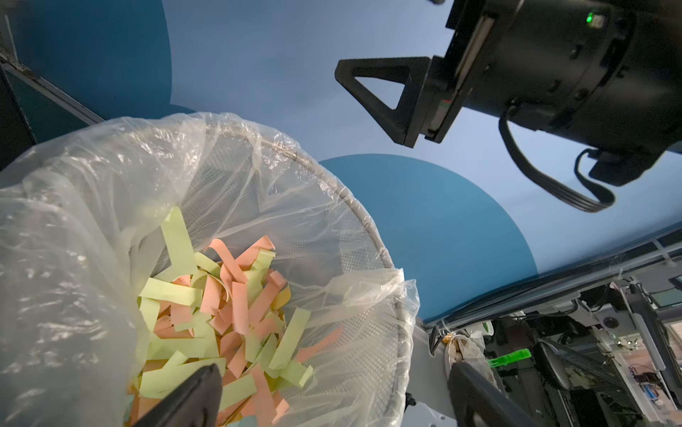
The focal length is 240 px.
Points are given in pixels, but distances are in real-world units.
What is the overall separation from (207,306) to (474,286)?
1.805 feet

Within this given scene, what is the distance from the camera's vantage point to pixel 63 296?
0.091 m

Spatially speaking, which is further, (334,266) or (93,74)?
(93,74)

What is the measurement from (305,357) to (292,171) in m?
0.193

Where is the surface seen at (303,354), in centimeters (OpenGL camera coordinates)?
(-3.8, -13.7, -27.3)

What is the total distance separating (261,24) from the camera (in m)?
0.314

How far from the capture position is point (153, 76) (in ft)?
1.290

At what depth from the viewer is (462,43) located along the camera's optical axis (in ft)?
0.425

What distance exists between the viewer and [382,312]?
224mm

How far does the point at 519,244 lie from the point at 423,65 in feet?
1.390

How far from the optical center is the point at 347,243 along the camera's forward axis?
26.4 centimetres

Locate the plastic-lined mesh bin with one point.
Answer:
(369, 228)

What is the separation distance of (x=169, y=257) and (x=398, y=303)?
8.37 inches

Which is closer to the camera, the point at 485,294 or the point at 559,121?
the point at 559,121

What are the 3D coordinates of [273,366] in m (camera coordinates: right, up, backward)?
(-0.073, -0.149, -0.271)

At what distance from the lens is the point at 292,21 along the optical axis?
0.306 metres

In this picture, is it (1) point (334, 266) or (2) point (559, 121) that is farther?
(1) point (334, 266)

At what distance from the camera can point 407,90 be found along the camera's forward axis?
0.191 metres
